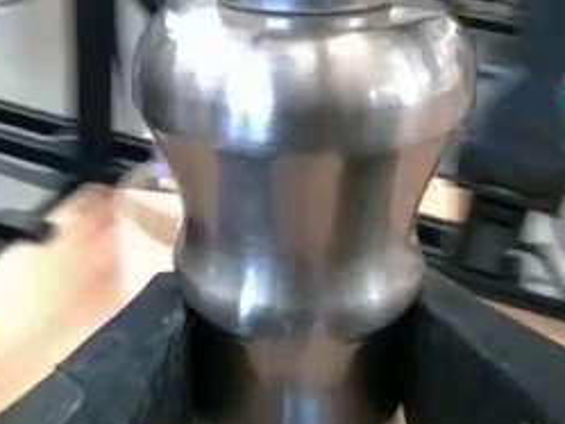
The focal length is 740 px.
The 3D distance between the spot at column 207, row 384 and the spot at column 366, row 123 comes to 4 centimeters.
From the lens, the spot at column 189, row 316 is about 9 centimeters away.
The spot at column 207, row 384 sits 9 centimeters from the camera.
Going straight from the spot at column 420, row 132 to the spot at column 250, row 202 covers 2 centimeters.
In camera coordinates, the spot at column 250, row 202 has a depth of 8 centimeters.
